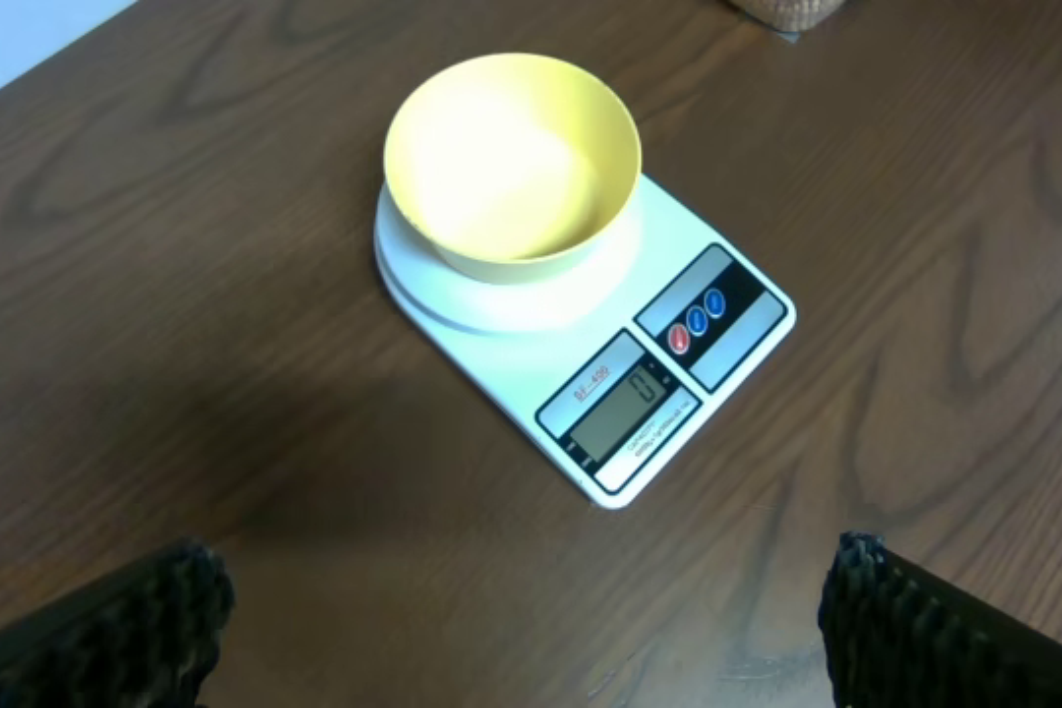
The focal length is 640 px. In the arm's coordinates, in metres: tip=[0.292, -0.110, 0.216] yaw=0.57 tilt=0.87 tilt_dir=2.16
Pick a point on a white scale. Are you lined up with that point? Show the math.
White scale: at (610, 351)
Spot straight below the gripper: (537, 616)
Error right in the picture ≈ 0.037 m
Error up in the picture ≈ 0.125 m
Picture right, in the arm's axes = (cos(yaw), sin(yaw)) = (cos(0.57), sin(0.57)) = (0.842, 0.540)
Picture up, in the arm's axes = (-sin(yaw), cos(yaw)) = (-0.540, 0.842)
Move = error right × picture right + error up × picture up = 0.037 × (0.842, 0.540) + 0.125 × (-0.540, 0.842) = (-0.036, 0.125) m
Target = tip + move = (0.292, -0.110) + (-0.036, 0.125) = (0.256, 0.015) m
Distance to move = √((-0.036)² + 0.125²) = 0.130 m
Lined up (within 0.02 m)? 0.130 ≥ 0.02, so no
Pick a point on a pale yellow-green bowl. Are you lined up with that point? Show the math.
Pale yellow-green bowl: at (514, 154)
Spot straight below the gripper: (537, 616)
Error right in the picture ≈ -0.012 m
Error up in the picture ≈ 0.223 m
Picture right, in the arm's axes = (cos(yaw), sin(yaw)) = (cos(0.57), sin(0.57)) = (0.842, 0.540)
Picture up, in the arm's axes = (-sin(yaw), cos(yaw)) = (-0.540, 0.842)
Move = error right × picture right + error up × picture up = -0.012 × (0.842, 0.540) + 0.223 × (-0.540, 0.842) = (-0.131, 0.181) m
Target = tip + move = (0.292, -0.110) + (-0.131, 0.181) = (0.161, 0.071) m
Distance to move = √((-0.131)² + 0.181²) = 0.223 m
Lined up (within 0.02 m)? 0.223 ≥ 0.02, so no
